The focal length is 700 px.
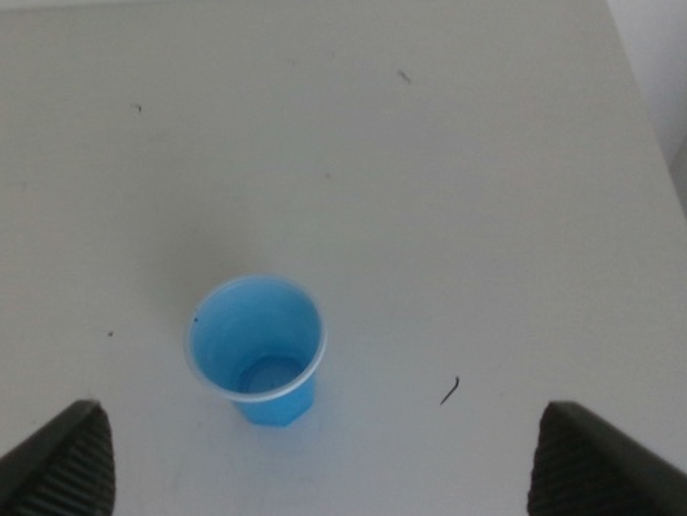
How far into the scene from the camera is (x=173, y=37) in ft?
1.85

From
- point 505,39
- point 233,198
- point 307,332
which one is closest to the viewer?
point 307,332

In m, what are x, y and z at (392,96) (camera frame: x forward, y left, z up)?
(0.524, -0.036, 0.120)

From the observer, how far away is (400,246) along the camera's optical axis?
457mm

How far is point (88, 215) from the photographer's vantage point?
0.48m

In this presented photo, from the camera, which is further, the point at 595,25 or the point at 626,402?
the point at 595,25

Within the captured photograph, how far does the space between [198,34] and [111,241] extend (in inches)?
7.94

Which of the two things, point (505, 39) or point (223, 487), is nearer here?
point (223, 487)

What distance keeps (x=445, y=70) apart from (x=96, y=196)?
0.899 ft

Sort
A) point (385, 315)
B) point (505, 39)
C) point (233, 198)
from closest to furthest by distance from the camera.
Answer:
point (385, 315) < point (233, 198) < point (505, 39)

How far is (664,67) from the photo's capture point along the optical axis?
73.7 centimetres

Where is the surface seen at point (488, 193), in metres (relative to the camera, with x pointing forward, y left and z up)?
(0.476, -0.096, 0.043)

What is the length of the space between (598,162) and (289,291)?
24.6cm

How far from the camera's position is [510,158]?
491 mm

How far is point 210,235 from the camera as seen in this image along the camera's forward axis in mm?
464

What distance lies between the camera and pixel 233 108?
52.3 cm

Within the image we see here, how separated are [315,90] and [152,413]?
26.8 centimetres

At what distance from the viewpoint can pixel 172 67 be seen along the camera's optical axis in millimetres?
546

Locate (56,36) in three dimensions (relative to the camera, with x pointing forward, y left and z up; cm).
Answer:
(56.8, 23.9, 18.4)

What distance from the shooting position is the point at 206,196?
0.48 metres

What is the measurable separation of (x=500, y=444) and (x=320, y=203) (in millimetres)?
192

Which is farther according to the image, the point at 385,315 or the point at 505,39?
the point at 505,39

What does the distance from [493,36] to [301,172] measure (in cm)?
19.1
